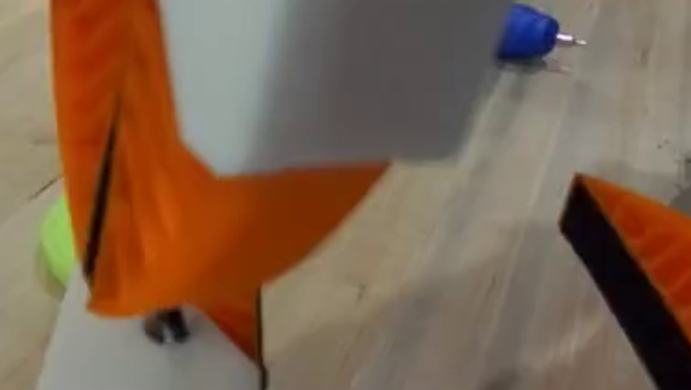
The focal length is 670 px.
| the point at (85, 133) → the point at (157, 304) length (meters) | 0.044 |
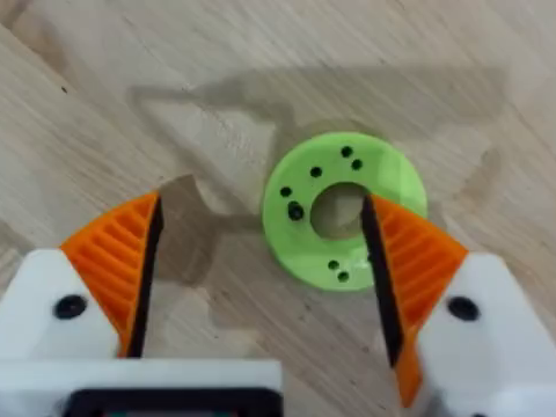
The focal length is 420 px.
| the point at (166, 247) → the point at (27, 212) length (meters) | 0.085 |
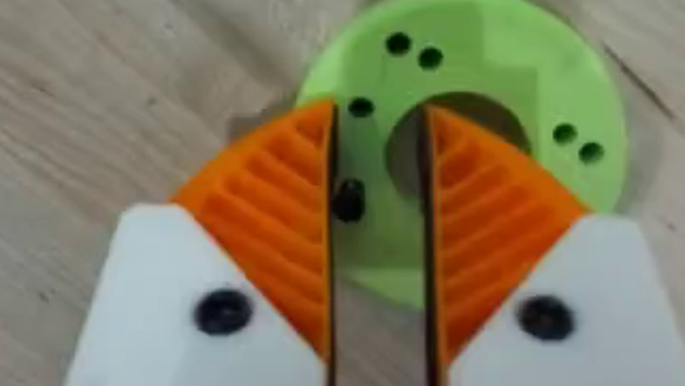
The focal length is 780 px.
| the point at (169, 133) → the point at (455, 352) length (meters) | 0.130 |
